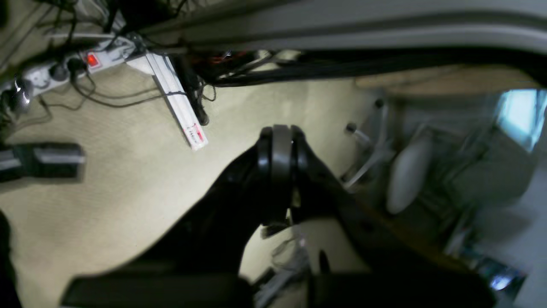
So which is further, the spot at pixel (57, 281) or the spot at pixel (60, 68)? spot at pixel (57, 281)
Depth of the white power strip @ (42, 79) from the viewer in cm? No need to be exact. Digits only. 51
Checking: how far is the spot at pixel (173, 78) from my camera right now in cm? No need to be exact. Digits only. 69
